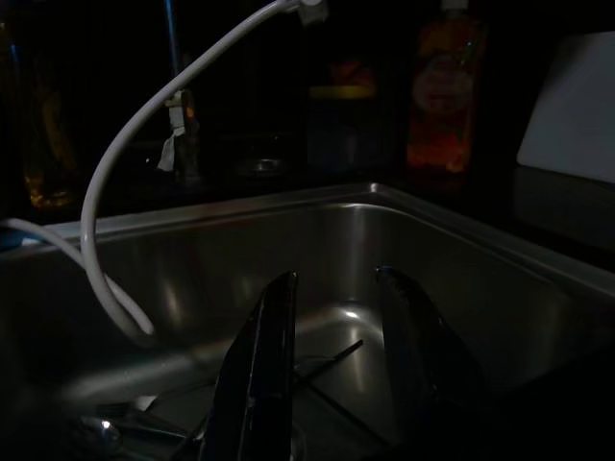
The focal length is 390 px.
Range to pixel (208, 207)?
Approximately 50.1 centimetres
Range to pixel (59, 96)?
Approximately 44.2 centimetres
Range to pixel (426, 372)?
Approximately 6.9 centimetres
Range to pixel (347, 427)?
Approximately 44.9 centimetres
Range to pixel (58, 173)?
Approximately 45.2 centimetres
Range to pixel (396, 204)?
Approximately 54.6 centimetres
What distance is pixel (184, 423) from the camera at?
Approximately 44.7 centimetres
Measure how far pixel (347, 427) and pixel (208, 207) are from each other.
Approximately 32.0 centimetres
